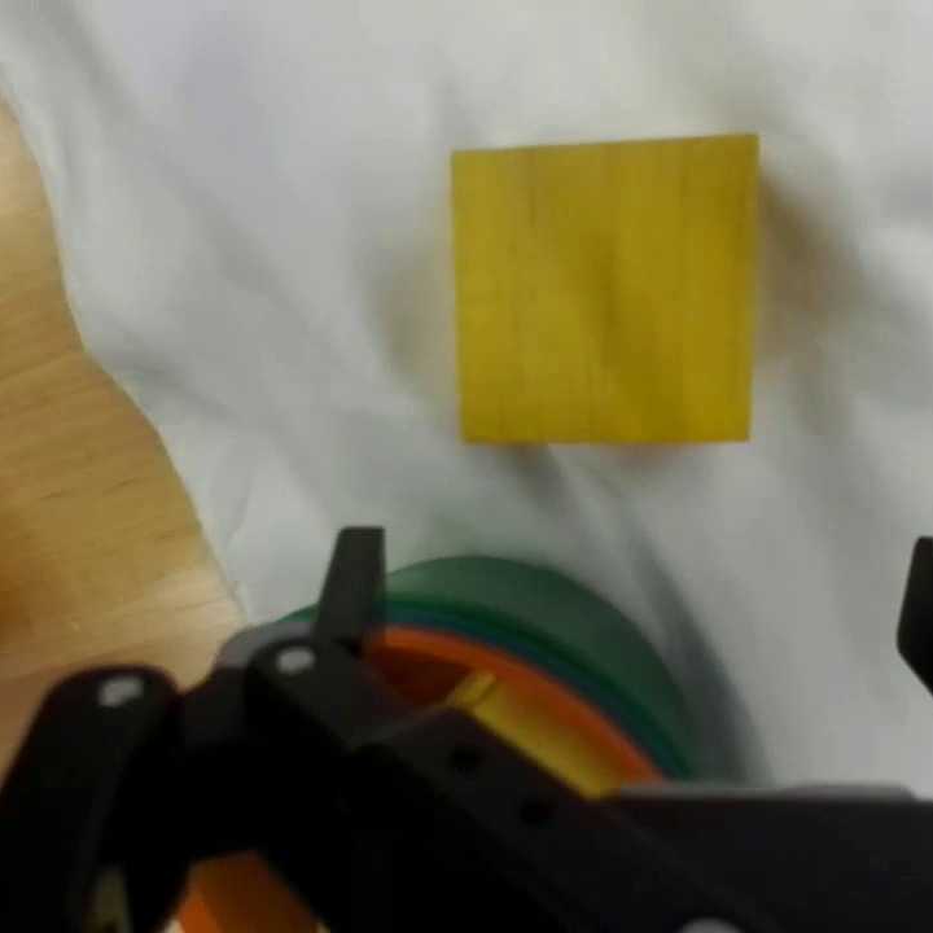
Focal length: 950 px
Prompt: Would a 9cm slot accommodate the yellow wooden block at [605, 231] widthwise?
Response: yes

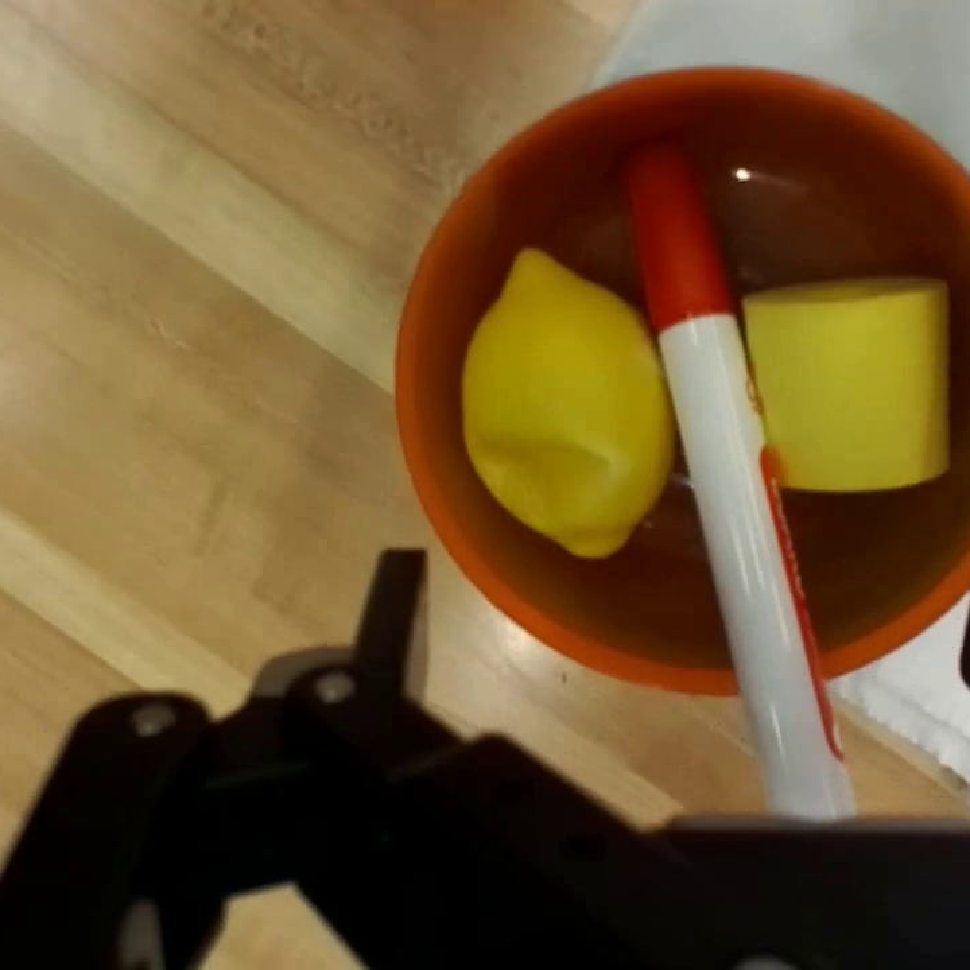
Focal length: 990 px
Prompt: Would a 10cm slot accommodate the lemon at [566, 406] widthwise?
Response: yes

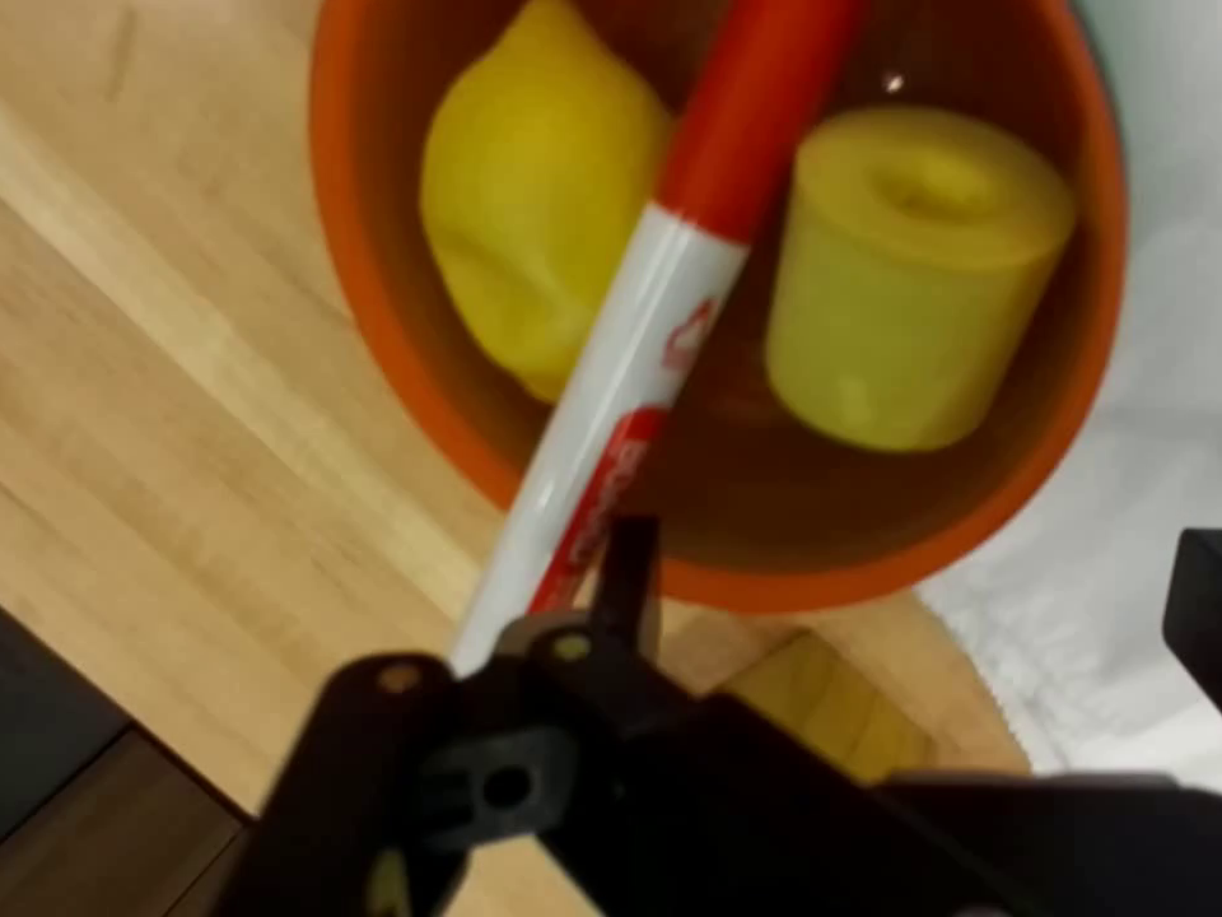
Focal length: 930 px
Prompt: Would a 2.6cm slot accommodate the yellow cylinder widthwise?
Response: no

